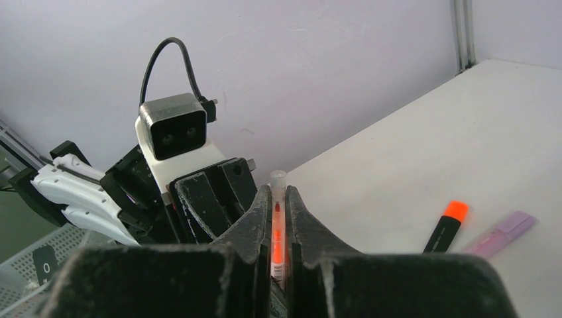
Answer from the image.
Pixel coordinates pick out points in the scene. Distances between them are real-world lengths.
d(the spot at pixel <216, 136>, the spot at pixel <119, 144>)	209mm
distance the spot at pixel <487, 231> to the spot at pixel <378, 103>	448mm
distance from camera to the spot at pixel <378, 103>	760mm
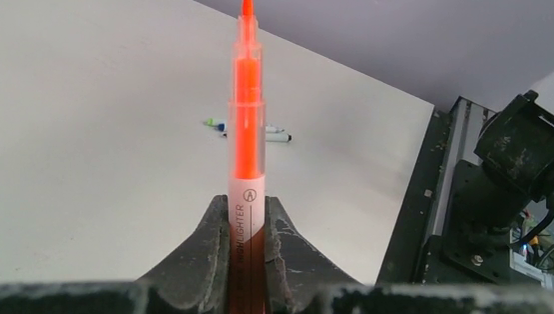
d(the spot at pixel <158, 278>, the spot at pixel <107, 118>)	450mm
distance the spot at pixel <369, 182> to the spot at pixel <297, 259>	448mm
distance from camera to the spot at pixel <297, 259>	91mm
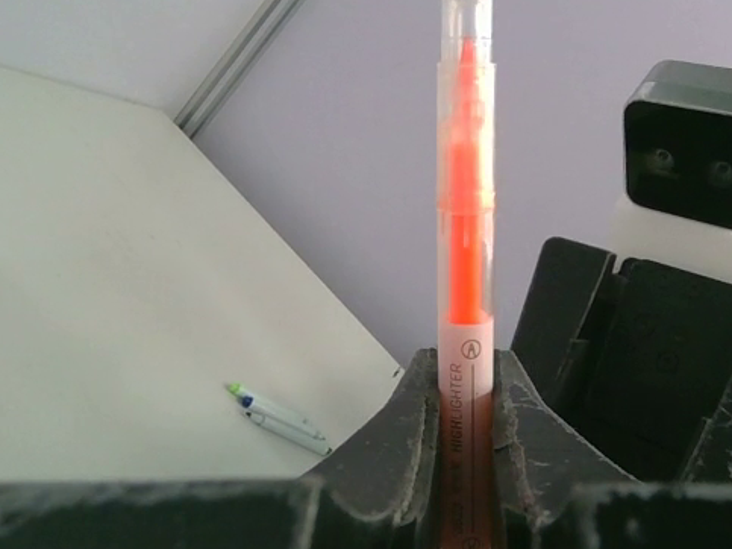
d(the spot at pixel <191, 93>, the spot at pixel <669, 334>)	932mm
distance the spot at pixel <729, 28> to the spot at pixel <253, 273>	647mm
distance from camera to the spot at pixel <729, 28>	737mm
